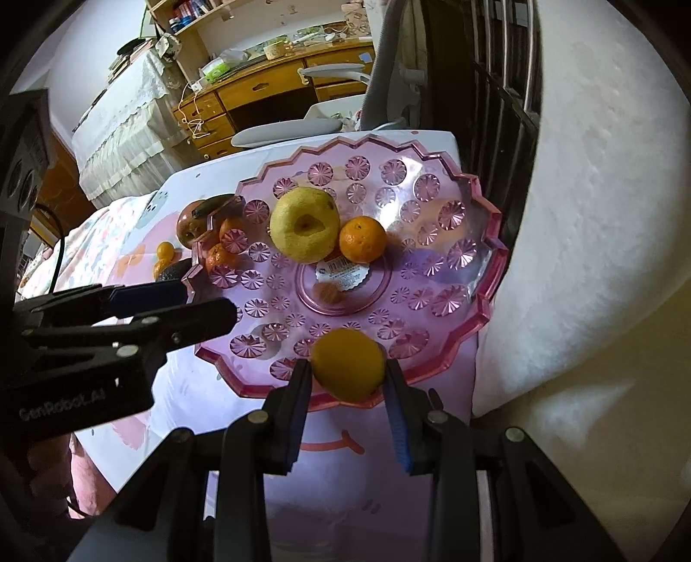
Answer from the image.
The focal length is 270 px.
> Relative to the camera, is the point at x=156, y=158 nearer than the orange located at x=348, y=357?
nope
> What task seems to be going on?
Fruit is being moved into or out of a pink bowl.
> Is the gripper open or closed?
The gripper is closed around a round yellow-orange object.
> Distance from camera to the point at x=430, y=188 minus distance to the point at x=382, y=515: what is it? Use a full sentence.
The depth offset of the point at x=430, y=188 relative to the point at x=382, y=515 is 7.7 cm.
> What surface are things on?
A table with a light, patterned cover
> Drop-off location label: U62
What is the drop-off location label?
The drop-off location label is U62.
